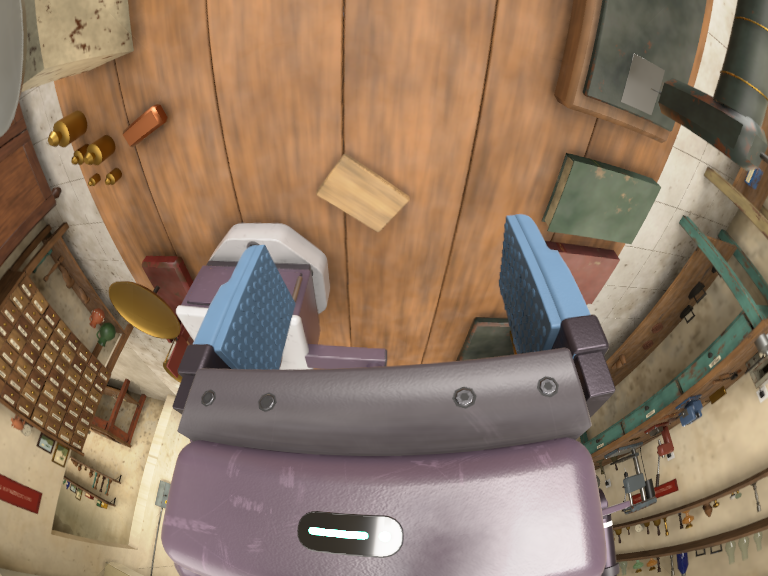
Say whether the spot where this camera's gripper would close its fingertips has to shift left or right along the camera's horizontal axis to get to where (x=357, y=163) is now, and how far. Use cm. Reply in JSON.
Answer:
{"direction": "left", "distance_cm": 3.9}

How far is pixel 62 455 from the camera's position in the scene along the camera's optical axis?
1.266m

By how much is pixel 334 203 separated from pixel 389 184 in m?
0.089

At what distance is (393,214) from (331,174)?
0.373 ft

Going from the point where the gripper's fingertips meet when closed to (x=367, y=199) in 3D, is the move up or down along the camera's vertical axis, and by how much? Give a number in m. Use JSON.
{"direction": "up", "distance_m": 0.123}

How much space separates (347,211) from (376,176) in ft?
0.246

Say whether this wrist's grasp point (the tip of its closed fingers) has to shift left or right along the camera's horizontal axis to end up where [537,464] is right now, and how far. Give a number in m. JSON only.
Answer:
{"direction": "right", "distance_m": 0.026}

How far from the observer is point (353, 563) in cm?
4.0

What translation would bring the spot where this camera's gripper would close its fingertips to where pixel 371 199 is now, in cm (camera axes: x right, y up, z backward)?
(-2.0, 12.3, -33.5)

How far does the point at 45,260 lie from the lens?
4.707 ft

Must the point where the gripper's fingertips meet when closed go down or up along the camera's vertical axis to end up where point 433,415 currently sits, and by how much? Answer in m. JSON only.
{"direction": "down", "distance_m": 0.035}

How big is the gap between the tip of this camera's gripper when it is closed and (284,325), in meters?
0.053

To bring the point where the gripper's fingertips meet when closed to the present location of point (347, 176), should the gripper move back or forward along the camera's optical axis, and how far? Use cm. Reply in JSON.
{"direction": "forward", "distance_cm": 30.7}

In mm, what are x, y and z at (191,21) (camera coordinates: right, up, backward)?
(-255, 353, -263)

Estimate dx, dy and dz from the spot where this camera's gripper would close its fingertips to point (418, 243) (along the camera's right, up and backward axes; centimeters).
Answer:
(5.8, 6.6, -40.8)

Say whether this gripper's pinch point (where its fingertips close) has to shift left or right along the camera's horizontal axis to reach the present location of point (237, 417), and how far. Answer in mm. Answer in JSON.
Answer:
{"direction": "left", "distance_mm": 35}

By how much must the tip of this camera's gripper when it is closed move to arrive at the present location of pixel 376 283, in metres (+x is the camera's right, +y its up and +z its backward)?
(-0.016, -0.001, -0.481)

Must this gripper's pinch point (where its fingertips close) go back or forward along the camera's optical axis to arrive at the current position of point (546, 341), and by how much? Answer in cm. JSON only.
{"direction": "back", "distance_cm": 5.1}

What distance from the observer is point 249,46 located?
304 millimetres

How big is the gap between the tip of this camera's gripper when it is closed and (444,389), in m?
0.076
